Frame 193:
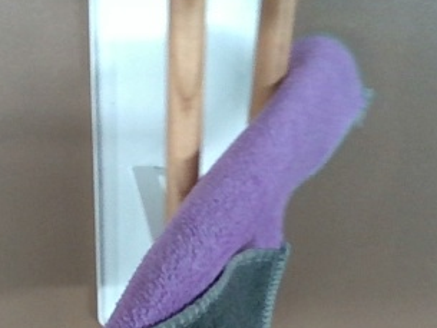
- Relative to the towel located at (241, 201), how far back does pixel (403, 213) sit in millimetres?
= 215
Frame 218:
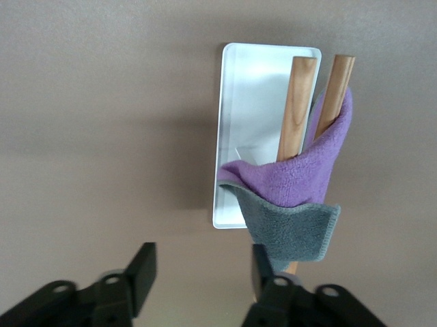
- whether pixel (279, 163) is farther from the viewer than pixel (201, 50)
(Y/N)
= N.
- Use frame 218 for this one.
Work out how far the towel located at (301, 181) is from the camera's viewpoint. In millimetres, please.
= 197
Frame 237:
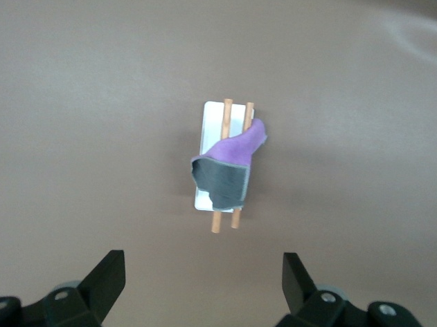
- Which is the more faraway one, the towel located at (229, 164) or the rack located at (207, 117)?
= rack
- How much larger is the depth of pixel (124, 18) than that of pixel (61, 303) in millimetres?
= 437
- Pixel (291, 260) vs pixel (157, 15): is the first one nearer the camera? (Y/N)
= Y.
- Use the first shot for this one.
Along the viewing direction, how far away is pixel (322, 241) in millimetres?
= 409
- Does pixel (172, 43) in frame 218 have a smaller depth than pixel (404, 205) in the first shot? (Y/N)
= Y.
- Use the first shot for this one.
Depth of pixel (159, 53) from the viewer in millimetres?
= 335
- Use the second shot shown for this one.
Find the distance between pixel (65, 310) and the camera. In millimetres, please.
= 102
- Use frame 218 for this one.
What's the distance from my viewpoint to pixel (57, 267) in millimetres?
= 382
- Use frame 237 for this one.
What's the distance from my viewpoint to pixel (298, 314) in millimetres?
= 103
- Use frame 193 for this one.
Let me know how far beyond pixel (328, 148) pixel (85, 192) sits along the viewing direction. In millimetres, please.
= 114
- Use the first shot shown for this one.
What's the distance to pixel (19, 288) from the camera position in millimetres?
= 371
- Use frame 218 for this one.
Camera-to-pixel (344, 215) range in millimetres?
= 403
